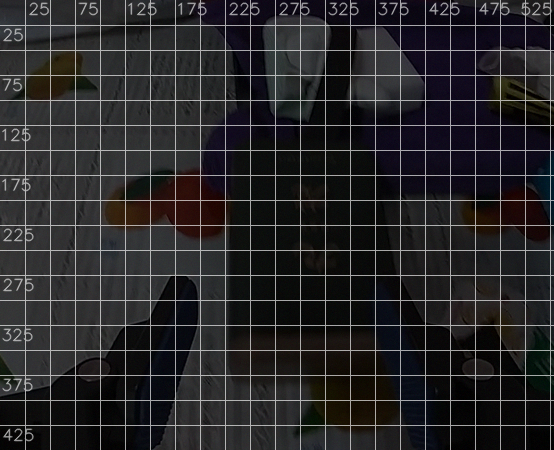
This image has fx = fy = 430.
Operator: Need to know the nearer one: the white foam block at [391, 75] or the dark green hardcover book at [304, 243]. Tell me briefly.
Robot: That's the dark green hardcover book.
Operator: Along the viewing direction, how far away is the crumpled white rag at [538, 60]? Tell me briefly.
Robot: 30.7 cm or so.
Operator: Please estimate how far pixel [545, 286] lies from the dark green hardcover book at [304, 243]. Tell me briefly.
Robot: About 19.3 cm apart.
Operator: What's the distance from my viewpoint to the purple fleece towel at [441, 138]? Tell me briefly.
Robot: It's 31.9 cm away.
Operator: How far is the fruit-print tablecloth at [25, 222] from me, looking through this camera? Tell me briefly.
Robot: Close to 26.2 cm.
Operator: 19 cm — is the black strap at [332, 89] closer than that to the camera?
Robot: no
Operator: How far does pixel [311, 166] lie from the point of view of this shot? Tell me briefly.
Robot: About 22.4 cm from the camera.
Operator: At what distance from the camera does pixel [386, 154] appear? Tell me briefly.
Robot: The depth is 26.6 cm.
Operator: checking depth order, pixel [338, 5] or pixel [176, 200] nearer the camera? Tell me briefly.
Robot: The nearer one is pixel [176, 200].
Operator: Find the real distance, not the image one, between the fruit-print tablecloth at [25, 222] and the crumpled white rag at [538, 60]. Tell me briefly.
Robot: ~42.8 cm
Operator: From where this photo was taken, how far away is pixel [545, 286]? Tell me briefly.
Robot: Roughly 26.5 cm.
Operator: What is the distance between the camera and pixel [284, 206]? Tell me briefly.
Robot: Maybe 21.1 cm.
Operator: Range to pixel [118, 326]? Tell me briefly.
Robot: Approximately 23.4 cm.
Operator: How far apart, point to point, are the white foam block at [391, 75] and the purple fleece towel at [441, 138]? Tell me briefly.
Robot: I'd say 6.4 cm.
